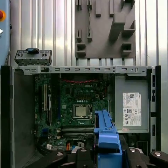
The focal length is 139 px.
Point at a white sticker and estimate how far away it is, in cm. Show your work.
Position in the image: (132, 109)
Opposite edges: (131, 92), (132, 126)
Span in the image = √((132 - 131)² + (126 - 92)²) = 34 px
Actual span ≈ 7.8 cm
Depth = focal length × actual span / span in the image = 139 × 7.8 / 34 = 31.9 cm
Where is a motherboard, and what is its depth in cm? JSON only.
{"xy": [76, 105], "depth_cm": 45.7}
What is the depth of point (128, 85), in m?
0.32
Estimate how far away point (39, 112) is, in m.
0.46
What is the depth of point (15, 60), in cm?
34.6
